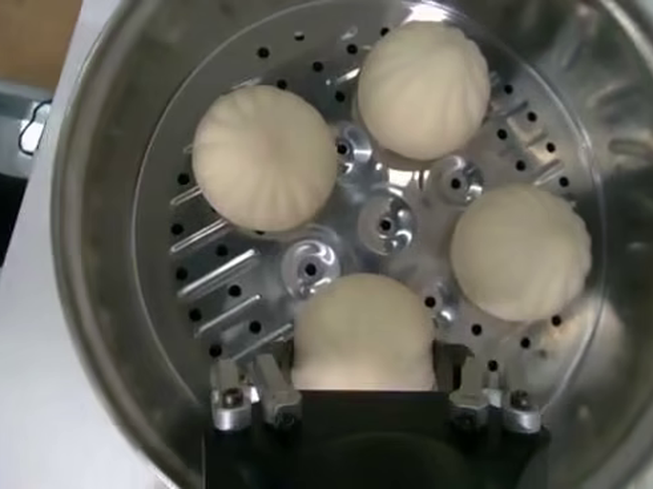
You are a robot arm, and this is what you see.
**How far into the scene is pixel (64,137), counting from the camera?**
6.9 inches.

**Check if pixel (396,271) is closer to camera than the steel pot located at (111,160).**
No.

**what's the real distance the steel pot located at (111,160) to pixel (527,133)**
9.2 inches.

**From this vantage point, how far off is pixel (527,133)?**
10.3 inches.

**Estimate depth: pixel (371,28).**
10.8 inches.

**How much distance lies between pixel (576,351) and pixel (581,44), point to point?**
6.7 inches.

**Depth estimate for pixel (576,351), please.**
9.5 inches.

